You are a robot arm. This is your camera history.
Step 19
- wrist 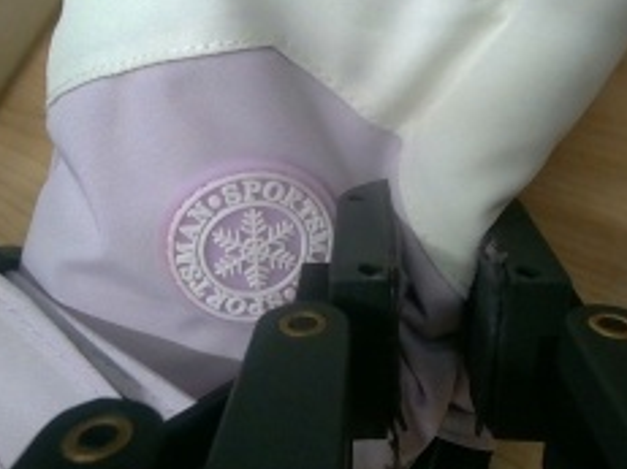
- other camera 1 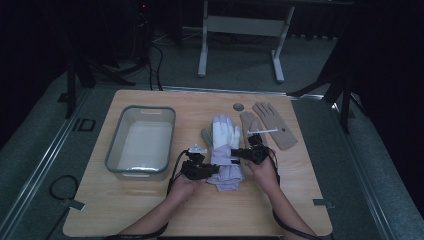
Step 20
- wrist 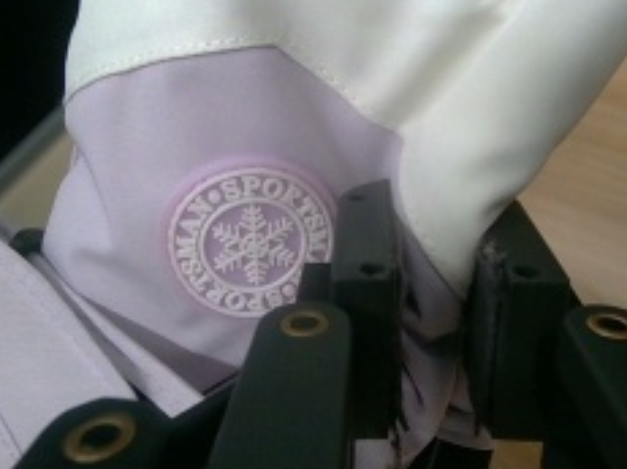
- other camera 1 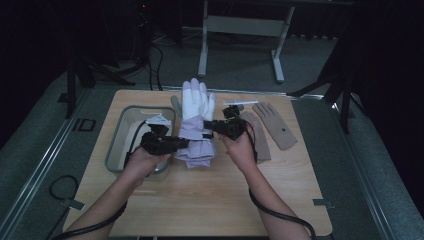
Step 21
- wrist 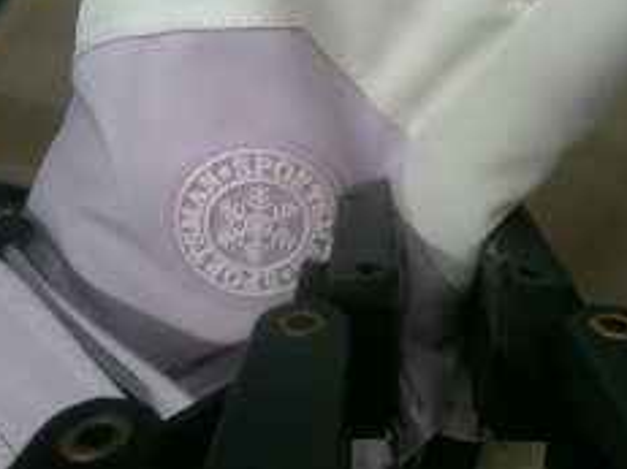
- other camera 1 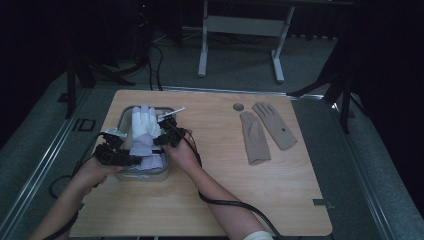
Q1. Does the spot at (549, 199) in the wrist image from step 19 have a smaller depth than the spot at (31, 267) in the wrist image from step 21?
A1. nope

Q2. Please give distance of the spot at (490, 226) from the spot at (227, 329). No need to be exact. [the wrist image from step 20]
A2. 5 centimetres

